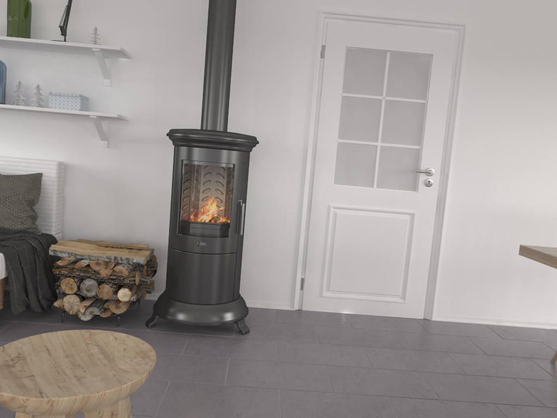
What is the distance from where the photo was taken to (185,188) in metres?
2.77

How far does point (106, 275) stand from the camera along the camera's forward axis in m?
2.72

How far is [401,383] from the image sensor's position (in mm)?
2384

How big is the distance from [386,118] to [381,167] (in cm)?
34

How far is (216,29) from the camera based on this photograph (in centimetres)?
281

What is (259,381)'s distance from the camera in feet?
7.49

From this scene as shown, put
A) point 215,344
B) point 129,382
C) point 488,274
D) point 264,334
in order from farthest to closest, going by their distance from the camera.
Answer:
1. point 488,274
2. point 264,334
3. point 215,344
4. point 129,382

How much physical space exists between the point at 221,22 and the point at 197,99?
628 mm

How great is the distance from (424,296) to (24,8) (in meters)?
5.87

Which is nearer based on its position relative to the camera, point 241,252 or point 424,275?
point 241,252

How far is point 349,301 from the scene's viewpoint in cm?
345

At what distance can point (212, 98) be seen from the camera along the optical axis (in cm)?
284

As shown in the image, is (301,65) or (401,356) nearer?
(401,356)

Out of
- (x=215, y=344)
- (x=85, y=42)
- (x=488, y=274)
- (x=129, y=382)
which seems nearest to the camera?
(x=129, y=382)

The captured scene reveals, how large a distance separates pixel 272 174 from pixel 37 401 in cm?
242

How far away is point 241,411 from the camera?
1999 mm

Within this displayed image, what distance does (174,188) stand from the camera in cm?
285

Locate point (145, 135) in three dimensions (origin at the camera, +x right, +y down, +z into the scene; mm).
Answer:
(-909, -504, 3297)

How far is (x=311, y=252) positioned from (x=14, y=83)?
2.32 meters

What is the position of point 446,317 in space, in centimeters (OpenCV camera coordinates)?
(121, 78, 347)

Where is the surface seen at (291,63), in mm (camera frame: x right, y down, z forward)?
(87, -987, 3271)

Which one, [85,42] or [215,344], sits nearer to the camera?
[215,344]

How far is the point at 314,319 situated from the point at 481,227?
1.36 meters
